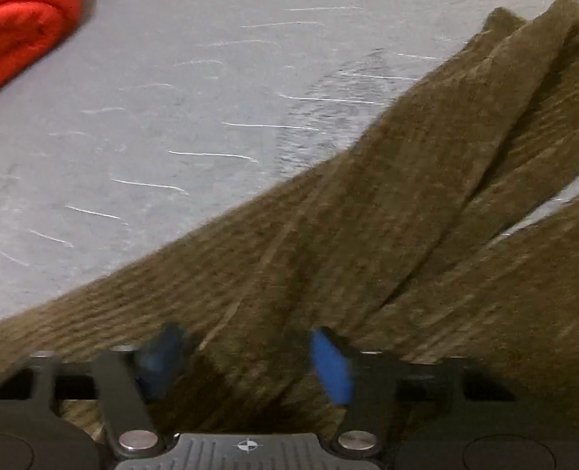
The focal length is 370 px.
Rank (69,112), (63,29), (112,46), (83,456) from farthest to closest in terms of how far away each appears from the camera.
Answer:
(63,29) > (112,46) > (69,112) > (83,456)

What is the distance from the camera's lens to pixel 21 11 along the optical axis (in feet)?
1.573

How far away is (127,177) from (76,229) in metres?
0.062

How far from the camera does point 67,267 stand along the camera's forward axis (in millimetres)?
253

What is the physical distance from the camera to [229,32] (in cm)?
37.3

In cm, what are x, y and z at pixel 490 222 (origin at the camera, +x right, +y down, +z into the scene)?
(9.6, -0.7, 15.9)

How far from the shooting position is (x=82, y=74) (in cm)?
44.0

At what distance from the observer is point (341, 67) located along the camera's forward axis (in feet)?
0.956

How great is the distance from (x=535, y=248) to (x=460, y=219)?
0.040 metres

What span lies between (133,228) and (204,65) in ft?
0.637

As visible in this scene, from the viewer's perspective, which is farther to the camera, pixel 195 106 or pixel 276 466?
pixel 195 106

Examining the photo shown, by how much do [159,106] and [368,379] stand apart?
1.069 ft

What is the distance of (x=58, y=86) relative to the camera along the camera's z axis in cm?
44.7

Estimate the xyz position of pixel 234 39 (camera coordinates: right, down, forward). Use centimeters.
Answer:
(-5.5, -21.2, 36.0)

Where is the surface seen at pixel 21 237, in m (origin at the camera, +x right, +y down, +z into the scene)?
(-0.258, 0.000, 0.291)

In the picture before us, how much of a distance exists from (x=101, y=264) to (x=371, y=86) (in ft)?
0.806

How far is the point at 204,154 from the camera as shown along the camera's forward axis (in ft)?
0.904

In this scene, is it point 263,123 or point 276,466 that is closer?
point 276,466

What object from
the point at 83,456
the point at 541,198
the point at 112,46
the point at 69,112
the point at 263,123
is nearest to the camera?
the point at 83,456

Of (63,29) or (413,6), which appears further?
(63,29)

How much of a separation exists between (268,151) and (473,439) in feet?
0.762

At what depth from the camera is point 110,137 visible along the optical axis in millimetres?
325

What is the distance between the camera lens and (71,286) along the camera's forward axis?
0.243 metres
